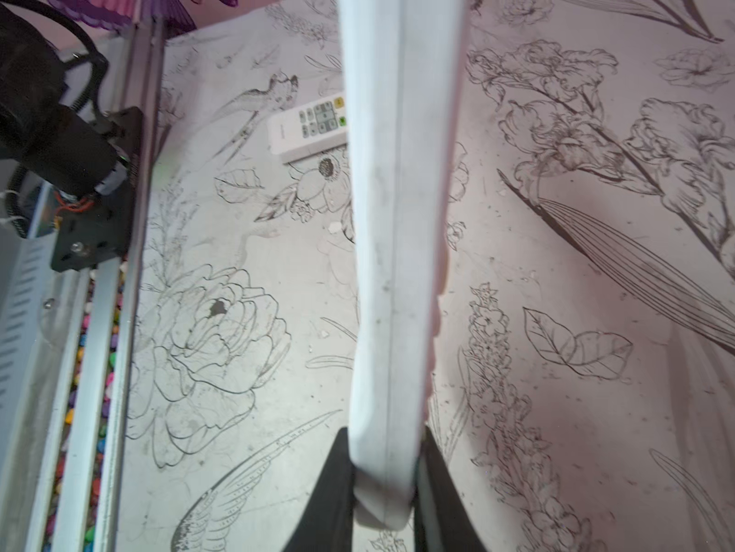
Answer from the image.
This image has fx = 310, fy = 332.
Q: Let me know the depth of point <318, 80>. (in centimetres) Roughly is fine. Digits only.
A: 36
Q: Between point <182, 21> and the rail at <105, 296>, what's closest to the camera?
A: rail at <105, 296>
Q: In the actual world, point <597, 311> is how far from the rail at <105, 296>, in centimetres? Roughly is fine. Digits only.
A: 40
Q: From where this photo was taken, how far away is point <214, 261>, in centimetres? Roughly is fine. Digits only.
A: 28
Q: Tell me the distance from the viewpoint to point <597, 311>. (in centimetres) Roughly is fine. Digits only.
A: 20
Q: Distance to point <60, 241> exceeds distance to point <307, 278> by how much, in centimetres? Roughly is fine. Digits only.
A: 5
Q: I'd like the distance from the camera to point <358, 373>. (in centimetres) Roughly is fine. Digits only.
A: 6
